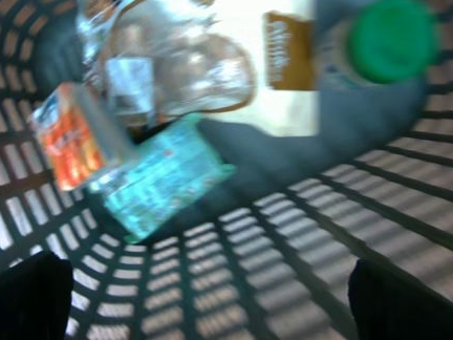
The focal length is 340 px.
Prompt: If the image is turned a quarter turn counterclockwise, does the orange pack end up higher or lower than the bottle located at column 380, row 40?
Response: lower

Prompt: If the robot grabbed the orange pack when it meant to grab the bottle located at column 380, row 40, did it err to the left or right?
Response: left

